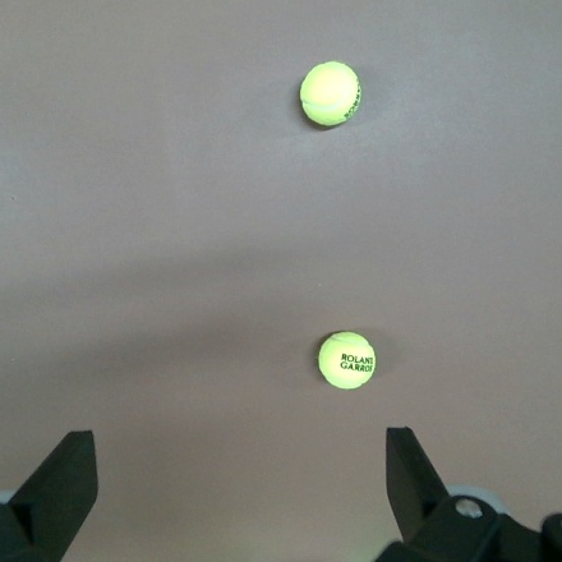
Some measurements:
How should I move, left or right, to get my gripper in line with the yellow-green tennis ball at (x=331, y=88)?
right

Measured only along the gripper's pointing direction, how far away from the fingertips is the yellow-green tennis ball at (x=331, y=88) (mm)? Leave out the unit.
389

